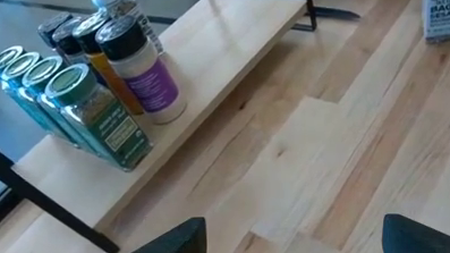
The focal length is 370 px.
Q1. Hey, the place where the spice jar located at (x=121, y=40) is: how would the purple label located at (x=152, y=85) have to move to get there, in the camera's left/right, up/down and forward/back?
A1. Left: 18 mm, then up: 34 mm, then back: 38 mm

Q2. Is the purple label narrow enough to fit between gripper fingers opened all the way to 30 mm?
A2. No

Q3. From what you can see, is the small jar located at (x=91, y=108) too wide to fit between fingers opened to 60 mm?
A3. No

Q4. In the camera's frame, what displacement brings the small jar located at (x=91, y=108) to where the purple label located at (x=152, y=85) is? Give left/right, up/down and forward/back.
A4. Right: 41 mm, then up: 32 mm, then forward: 52 mm

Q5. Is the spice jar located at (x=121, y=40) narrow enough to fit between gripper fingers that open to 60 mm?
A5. Yes

